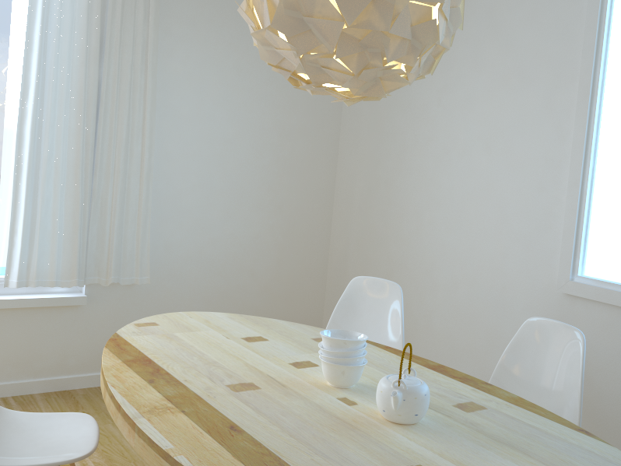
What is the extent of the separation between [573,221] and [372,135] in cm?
162

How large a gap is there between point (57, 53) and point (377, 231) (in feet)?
7.16

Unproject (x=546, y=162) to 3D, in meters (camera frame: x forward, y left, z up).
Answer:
(3.41, -1.17, 0.35)

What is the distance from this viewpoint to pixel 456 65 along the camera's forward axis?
12.8 ft

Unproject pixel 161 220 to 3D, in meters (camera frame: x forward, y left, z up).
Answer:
(4.13, 0.89, 0.08)

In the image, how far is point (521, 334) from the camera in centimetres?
270

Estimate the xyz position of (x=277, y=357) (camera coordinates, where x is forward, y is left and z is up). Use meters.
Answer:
(2.41, 0.11, -0.43)

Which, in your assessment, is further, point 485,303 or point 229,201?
point 229,201

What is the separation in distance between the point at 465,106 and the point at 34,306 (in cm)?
261

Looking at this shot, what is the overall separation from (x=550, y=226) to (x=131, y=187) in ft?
7.46

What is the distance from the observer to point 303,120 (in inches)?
181

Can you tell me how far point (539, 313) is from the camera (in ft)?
11.3

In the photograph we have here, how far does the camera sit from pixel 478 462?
1.69 m

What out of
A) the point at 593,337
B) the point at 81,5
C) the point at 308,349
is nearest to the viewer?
the point at 308,349

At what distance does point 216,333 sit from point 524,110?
1973 millimetres

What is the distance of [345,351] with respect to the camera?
211 cm

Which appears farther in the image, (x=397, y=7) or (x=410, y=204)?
(x=410, y=204)

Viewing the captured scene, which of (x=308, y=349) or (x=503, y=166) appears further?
(x=503, y=166)

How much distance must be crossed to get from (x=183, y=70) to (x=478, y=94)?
5.66 ft

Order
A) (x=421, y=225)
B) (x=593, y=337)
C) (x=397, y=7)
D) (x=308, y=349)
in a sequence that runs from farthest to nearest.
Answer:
(x=421, y=225) → (x=593, y=337) → (x=308, y=349) → (x=397, y=7)

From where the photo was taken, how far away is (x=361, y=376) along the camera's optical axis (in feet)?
7.47

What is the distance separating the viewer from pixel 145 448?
168 cm

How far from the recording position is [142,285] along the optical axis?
412 centimetres
